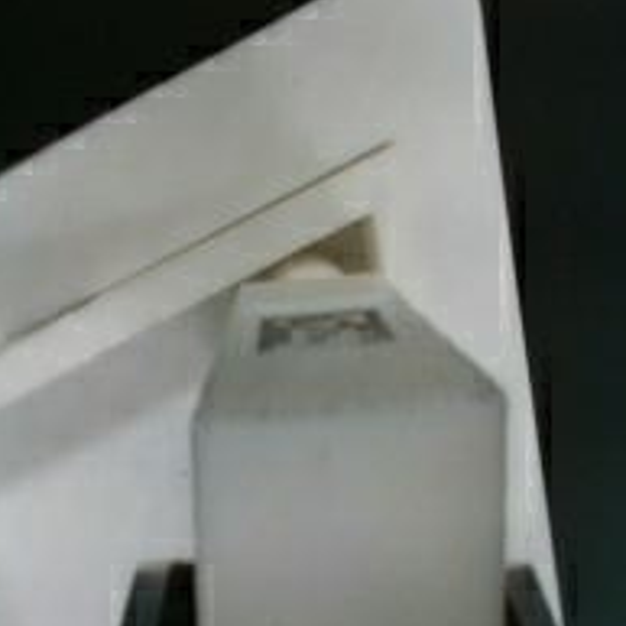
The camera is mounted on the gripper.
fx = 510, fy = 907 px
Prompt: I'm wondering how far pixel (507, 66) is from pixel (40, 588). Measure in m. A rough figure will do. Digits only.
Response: 0.15

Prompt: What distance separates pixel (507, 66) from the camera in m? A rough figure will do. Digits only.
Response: 0.13

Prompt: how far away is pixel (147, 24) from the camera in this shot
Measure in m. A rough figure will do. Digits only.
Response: 0.13

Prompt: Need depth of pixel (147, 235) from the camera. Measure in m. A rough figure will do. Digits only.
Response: 0.11

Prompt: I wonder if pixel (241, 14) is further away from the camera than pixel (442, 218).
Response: Yes.

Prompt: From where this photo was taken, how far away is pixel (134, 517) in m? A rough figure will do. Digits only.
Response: 0.15

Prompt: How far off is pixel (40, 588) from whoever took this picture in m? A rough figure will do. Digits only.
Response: 0.15

